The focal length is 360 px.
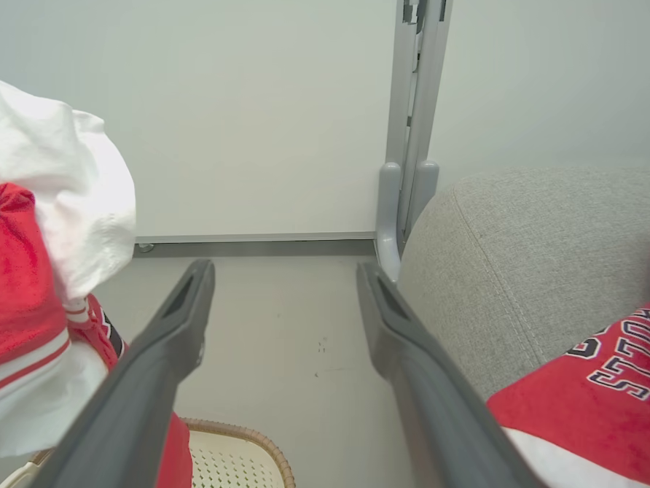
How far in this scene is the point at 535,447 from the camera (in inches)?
8.16

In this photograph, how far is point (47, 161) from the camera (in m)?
0.173

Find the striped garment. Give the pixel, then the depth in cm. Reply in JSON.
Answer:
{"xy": [24, 270], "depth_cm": 15.7}

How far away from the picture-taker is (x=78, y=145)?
7.24 inches

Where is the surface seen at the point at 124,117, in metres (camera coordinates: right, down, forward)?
(-0.381, -0.243, 0.628)

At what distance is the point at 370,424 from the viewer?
0.539m

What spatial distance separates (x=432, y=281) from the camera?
0.383 metres

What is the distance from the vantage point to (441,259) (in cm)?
38.1

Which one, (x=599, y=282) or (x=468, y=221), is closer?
(x=599, y=282)

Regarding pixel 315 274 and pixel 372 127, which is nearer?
pixel 372 127

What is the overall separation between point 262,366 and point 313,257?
302mm

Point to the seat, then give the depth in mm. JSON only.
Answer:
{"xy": [520, 256], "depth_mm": 316}

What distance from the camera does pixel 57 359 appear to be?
16.1 cm

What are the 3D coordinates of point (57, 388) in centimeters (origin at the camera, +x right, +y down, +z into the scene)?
(-14.3, 7.8, 17.1)

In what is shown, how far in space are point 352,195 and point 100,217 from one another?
23.40 inches

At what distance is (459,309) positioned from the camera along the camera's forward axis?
1.075ft

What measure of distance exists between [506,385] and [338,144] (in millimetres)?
513

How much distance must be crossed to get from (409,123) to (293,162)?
220 millimetres

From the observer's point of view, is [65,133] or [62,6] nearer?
[65,133]
